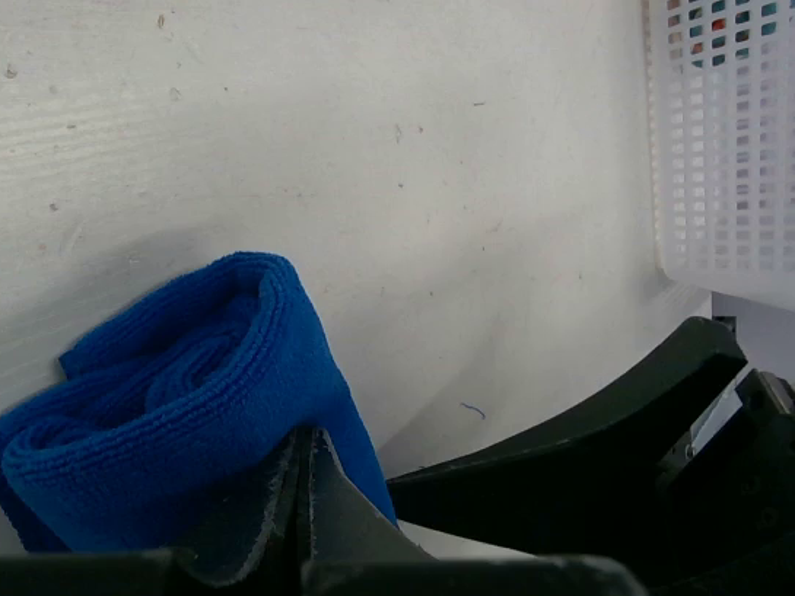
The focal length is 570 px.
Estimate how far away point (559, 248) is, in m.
0.33
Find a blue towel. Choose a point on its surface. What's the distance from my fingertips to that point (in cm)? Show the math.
Where the fingertips would meet: at (306, 436), depth ≈ 14.8 cm
Blue towel: at (245, 360), depth ≈ 12.3 cm
Ahead = object depth − fingertip depth = 12.3 − 14.8 = -2.5 cm
Right of the fingertips ≈ -1.2 cm
Down from the fingertips ≈ -2.1 cm
Straight-line distance = √(ahead² + right² + down²) = √((-2.5)² + (-1.2)² + (-2.1)²) = 3.5 cm
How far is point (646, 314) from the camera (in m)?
0.45
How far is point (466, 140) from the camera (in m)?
0.26
